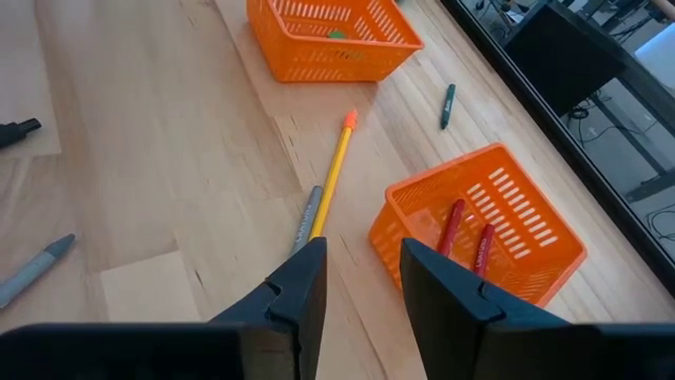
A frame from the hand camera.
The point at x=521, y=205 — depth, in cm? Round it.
Around 29 centimetres
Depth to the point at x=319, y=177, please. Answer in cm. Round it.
Around 27 centimetres
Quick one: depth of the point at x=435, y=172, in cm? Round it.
Around 24 centimetres
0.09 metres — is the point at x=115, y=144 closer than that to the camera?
Nope
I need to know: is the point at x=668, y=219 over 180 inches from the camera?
Nope
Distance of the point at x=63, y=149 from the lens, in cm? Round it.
Around 20 centimetres
